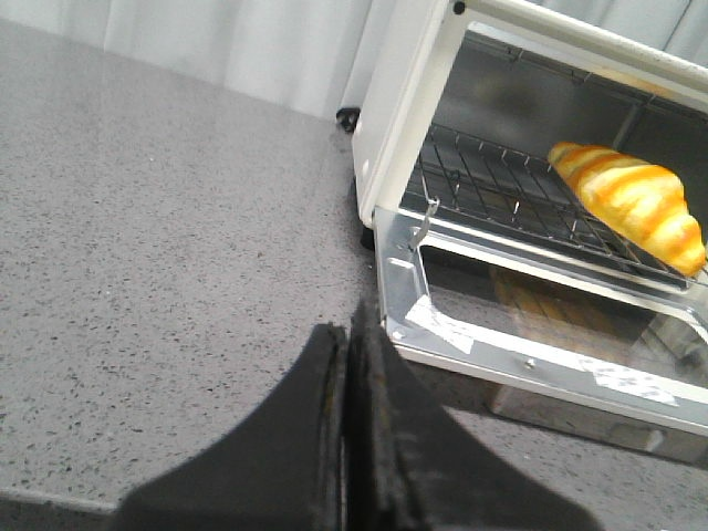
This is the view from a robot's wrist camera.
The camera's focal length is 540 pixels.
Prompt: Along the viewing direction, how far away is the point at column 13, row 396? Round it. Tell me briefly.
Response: About 22 cm.

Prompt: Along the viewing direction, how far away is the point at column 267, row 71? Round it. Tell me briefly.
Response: About 73 cm.

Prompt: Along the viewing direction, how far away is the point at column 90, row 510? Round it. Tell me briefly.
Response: About 19 cm.

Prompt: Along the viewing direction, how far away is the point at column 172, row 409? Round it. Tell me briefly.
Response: About 23 cm.

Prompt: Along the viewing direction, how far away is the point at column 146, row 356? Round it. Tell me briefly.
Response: About 26 cm.

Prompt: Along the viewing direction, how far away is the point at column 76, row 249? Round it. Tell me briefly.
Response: About 32 cm.

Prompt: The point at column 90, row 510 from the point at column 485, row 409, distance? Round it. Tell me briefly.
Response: Looks like 20 cm.

